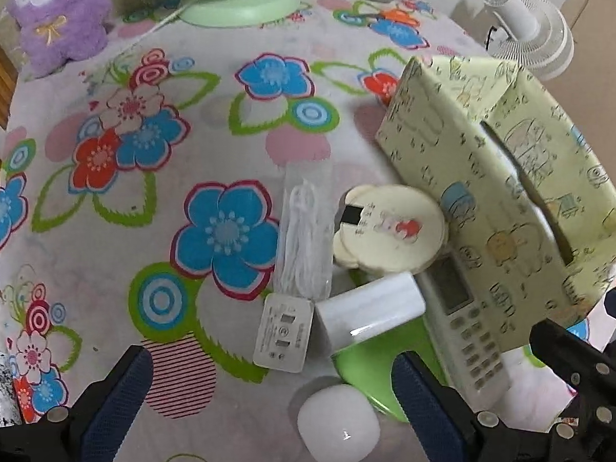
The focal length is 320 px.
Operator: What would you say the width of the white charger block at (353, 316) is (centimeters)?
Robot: 2.6
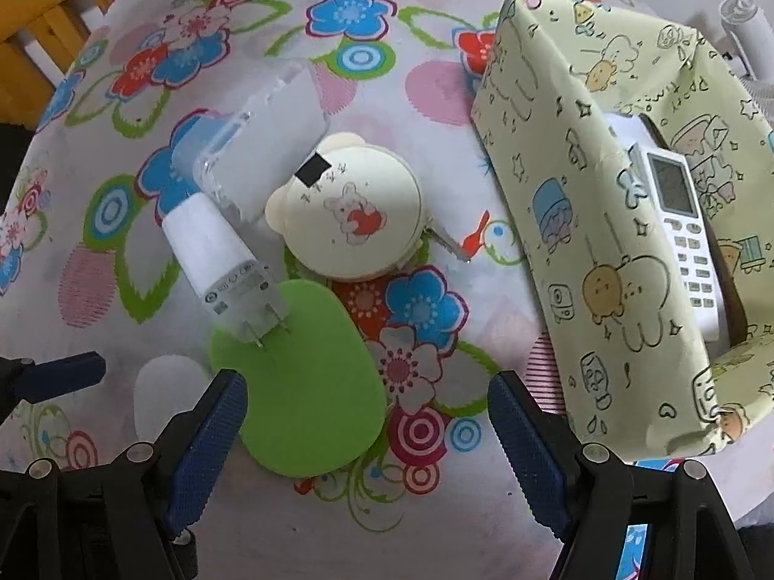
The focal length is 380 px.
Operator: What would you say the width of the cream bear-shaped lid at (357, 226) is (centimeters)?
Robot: 7.3
